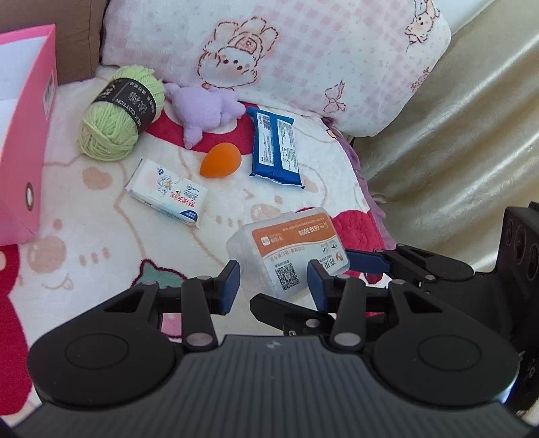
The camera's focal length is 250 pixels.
Suppose a camera move to centre the green yarn ball located at column 109, row 134 is too large. Which side of centre will the green yarn ball located at column 109, row 134 end up on, left or right?
Answer:
Right.
Would the green yarn ball located at column 109, row 134 be on the left or right hand side of a person facing the camera head-on?
Answer:
Right.
In a re-render with exponential distance fog, which would show weaker contrast, the green yarn ball located at column 109, row 134 or the blue packet located at column 274, row 149?
Answer:
The blue packet.
